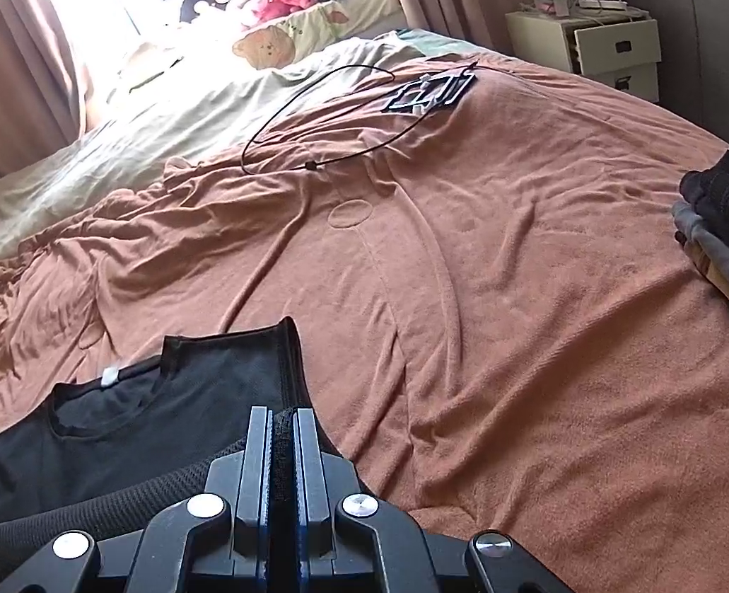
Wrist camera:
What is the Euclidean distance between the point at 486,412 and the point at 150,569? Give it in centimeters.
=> Somewhere around 26 centimeters.
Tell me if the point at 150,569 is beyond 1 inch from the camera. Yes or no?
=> Yes.
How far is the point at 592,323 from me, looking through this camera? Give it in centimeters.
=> I'd say 31 centimeters.
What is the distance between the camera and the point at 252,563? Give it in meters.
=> 0.07 meters from the camera.
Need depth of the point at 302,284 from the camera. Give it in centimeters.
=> Close to 47 centimeters.
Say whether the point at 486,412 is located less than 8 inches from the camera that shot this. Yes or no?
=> No.
